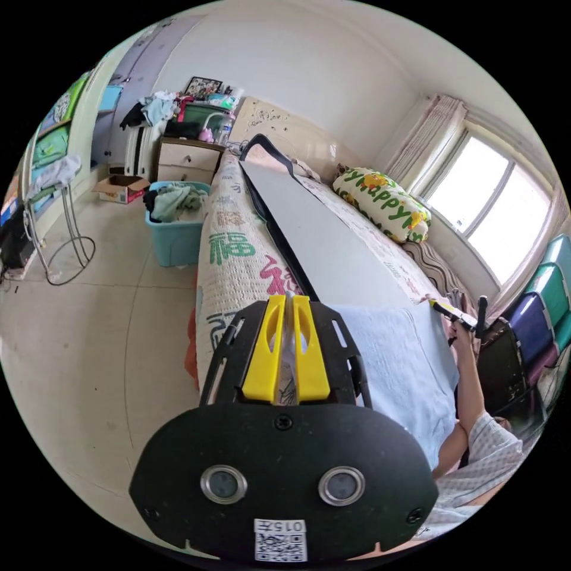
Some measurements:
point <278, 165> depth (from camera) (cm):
122.7
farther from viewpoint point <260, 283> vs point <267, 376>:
point <260, 283>
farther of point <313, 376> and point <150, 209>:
point <150, 209>
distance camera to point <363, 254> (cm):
57.1
